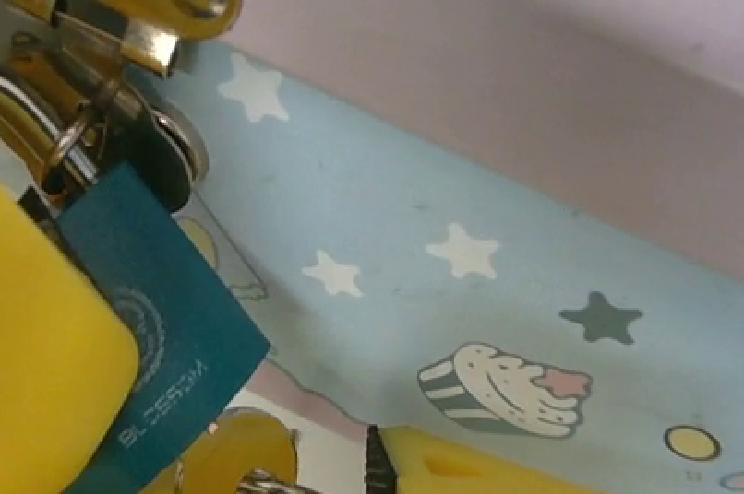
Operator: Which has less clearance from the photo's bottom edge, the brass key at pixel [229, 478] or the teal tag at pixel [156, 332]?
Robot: The brass key.
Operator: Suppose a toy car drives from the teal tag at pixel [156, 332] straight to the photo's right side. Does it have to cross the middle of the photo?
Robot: Yes.
